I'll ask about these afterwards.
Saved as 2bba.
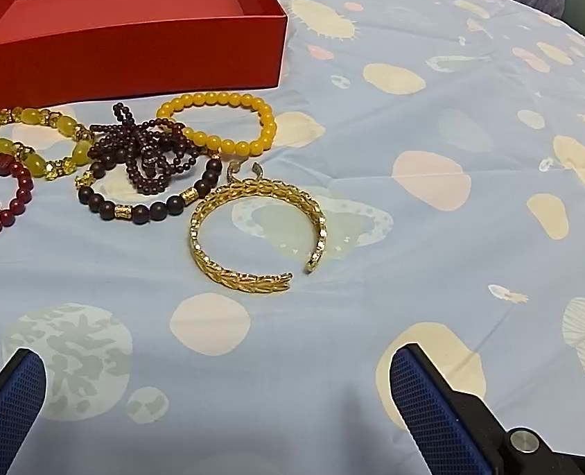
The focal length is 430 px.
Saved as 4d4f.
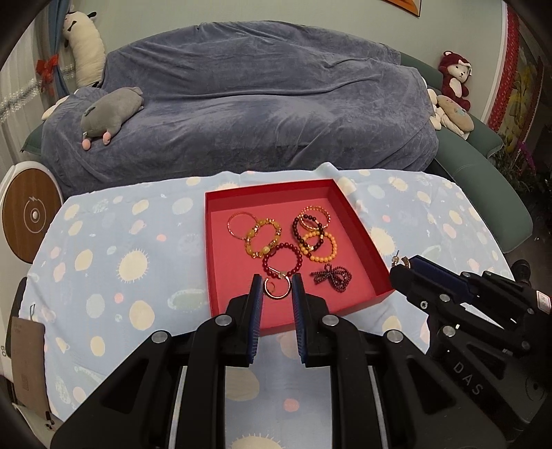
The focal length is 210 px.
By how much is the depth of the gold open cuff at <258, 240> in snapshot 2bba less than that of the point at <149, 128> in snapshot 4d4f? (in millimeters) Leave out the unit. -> 570
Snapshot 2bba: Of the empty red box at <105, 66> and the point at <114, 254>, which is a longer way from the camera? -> empty red box at <105, 66>
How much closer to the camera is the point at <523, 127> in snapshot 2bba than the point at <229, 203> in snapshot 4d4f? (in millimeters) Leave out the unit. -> 102
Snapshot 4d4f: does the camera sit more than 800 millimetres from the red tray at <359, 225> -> no
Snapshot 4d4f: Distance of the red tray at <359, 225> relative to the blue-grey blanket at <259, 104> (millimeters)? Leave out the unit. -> 834
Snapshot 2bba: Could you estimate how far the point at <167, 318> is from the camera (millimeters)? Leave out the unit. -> 155
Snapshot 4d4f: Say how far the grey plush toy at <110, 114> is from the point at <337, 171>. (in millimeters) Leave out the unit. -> 1022
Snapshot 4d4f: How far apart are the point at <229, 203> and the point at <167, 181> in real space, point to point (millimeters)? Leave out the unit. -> 194
